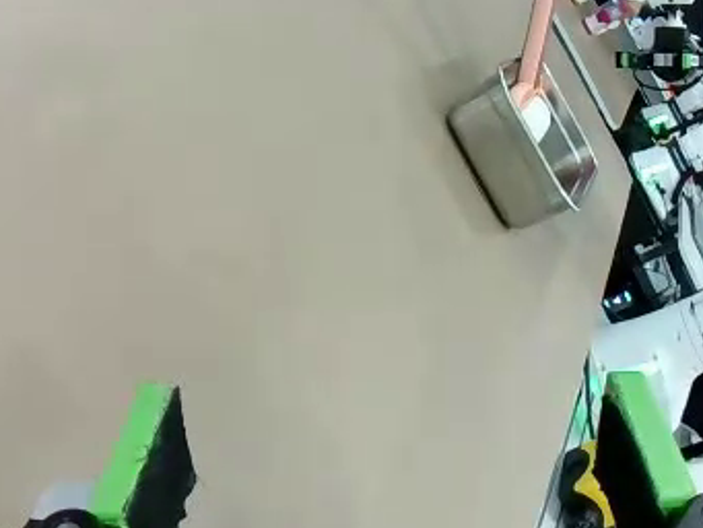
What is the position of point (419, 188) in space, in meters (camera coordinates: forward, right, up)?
(0.474, 0.043, 0.048)

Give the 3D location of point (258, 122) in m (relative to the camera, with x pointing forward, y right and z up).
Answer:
(0.358, -0.045, 0.068)

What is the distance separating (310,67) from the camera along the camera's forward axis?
42.0 cm

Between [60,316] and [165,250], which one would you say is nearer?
[60,316]

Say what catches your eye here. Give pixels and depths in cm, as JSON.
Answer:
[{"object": "pan", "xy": [524, 153], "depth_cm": 52.4}, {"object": "table", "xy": [34, 95], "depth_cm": 24.8}]

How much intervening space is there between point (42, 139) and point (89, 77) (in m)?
0.043

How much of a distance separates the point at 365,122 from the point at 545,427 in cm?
23.3

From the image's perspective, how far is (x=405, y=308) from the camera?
39.8cm

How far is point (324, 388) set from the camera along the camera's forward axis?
317 mm

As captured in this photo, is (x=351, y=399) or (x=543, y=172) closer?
(x=351, y=399)

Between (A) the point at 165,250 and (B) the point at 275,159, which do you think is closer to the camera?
(A) the point at 165,250

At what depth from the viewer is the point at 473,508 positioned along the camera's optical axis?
0.370m

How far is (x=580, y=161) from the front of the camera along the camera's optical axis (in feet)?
2.180

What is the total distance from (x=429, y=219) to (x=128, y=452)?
0.362 m

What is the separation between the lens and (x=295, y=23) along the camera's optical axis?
1.397 feet

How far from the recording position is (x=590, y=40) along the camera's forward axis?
7.309 ft

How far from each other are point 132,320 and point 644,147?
2.251m

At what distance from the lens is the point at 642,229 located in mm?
2036
